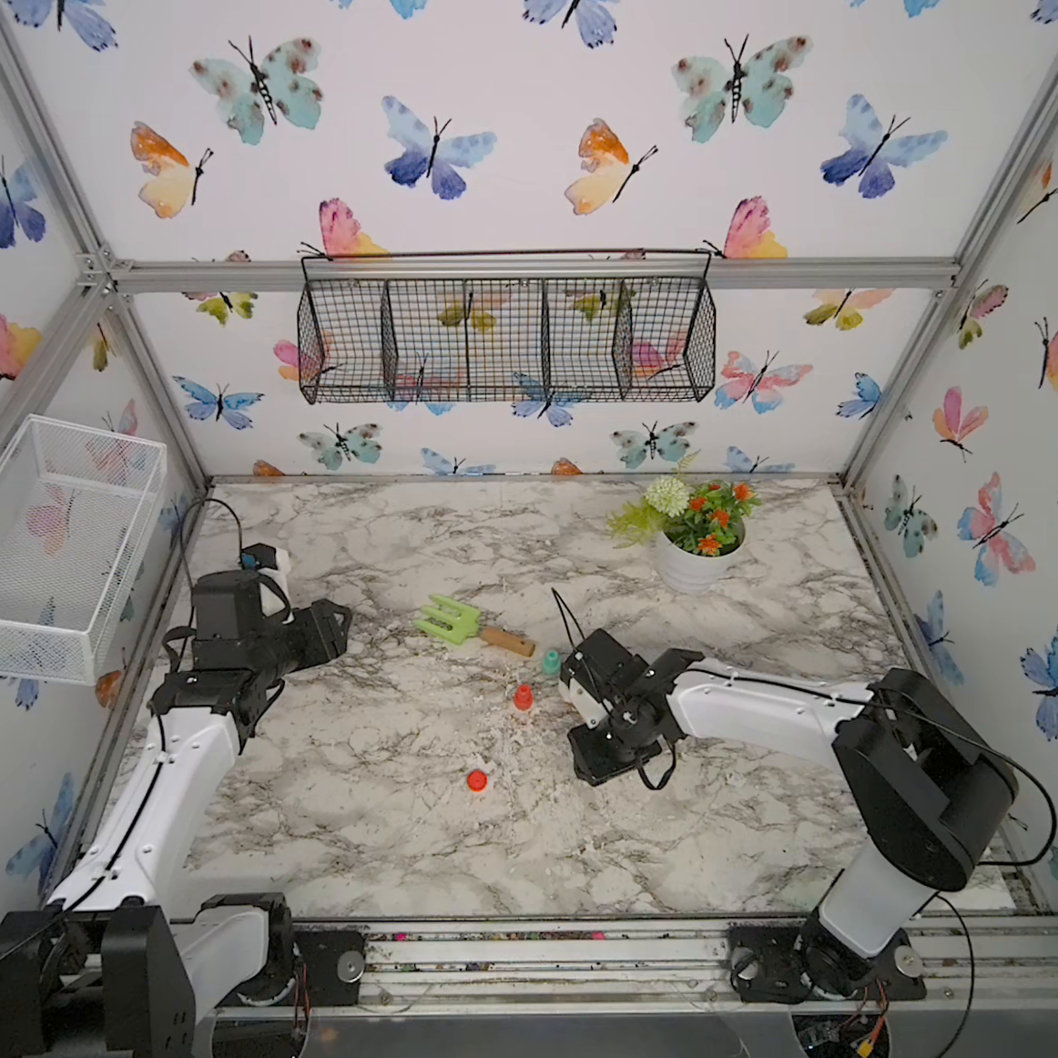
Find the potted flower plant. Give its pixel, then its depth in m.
(695, 528), 0.993 m
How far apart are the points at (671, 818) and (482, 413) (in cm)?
69.7
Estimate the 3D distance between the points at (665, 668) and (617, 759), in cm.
17.2
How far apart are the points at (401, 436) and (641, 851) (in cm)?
75.6
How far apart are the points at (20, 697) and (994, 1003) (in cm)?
115.3
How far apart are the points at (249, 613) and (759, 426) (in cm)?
91.7
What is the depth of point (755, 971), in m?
0.745
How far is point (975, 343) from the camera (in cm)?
96.9
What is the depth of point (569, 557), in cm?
112.4
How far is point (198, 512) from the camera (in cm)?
124.3
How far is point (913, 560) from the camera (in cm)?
111.0
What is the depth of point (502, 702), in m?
0.958
